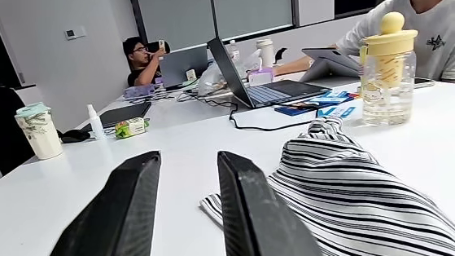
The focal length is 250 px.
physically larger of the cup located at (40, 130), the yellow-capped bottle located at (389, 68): The yellow-capped bottle.
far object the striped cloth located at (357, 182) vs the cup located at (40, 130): The cup.
